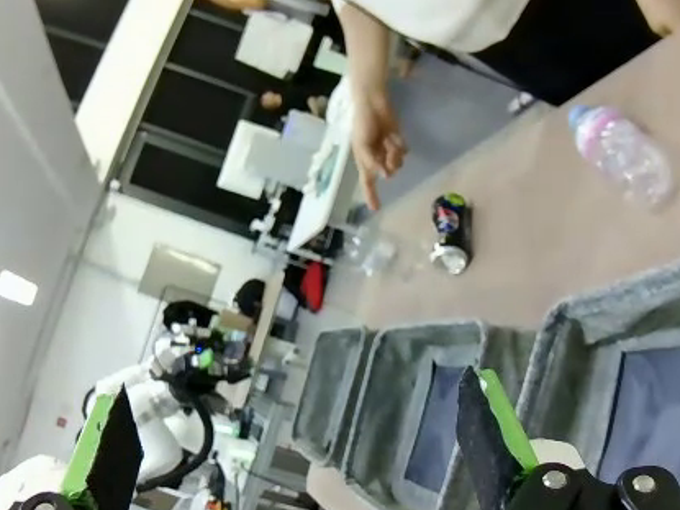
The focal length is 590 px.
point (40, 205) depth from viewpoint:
13.9 feet
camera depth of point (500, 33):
2.4 feet
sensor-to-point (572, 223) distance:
2.0 feet
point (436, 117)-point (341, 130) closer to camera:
point (341, 130)
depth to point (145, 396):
3.7 feet
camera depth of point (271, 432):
7.5 feet
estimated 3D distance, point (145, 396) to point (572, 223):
2.9 feet
